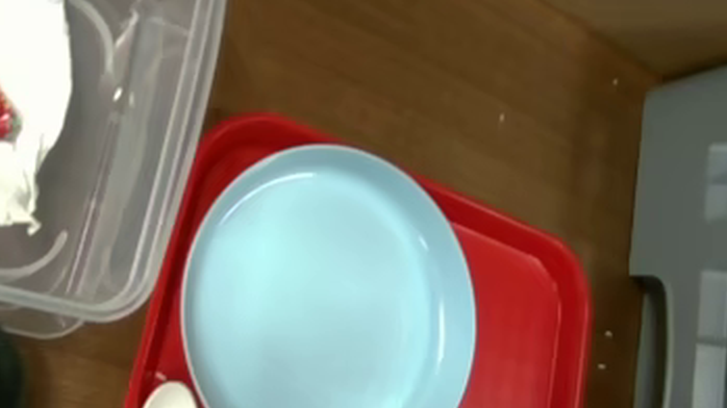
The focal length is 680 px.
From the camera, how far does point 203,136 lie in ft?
1.142

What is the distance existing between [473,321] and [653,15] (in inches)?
11.02

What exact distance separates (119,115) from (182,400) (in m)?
0.145

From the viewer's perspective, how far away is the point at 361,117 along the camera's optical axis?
42.6 centimetres

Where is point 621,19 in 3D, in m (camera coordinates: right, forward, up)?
(0.188, 0.549, 0.135)

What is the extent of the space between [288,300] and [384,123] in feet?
0.441

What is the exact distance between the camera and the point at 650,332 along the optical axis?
0.527 m

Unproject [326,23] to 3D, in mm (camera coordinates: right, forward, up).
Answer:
(-25, 425, 109)

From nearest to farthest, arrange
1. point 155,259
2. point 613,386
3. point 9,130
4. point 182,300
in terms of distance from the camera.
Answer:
point 155,259, point 9,130, point 182,300, point 613,386

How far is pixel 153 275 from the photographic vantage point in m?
0.226

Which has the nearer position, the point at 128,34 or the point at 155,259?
the point at 155,259

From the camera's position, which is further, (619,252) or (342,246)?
(619,252)

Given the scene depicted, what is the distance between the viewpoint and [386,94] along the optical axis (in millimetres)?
440

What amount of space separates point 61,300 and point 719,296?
0.434 metres

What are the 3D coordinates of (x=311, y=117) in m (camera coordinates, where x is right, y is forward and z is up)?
(-0.032, 0.405, 0.050)

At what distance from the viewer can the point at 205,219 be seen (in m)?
0.331

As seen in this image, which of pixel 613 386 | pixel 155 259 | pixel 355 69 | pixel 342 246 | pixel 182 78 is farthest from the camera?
pixel 613 386

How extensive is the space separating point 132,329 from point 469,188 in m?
0.244

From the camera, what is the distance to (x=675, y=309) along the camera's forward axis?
50.0 cm

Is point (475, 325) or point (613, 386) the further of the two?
point (613, 386)

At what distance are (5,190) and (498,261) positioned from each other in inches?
12.22

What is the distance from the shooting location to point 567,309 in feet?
1.591

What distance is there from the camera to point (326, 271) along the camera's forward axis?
1.256ft
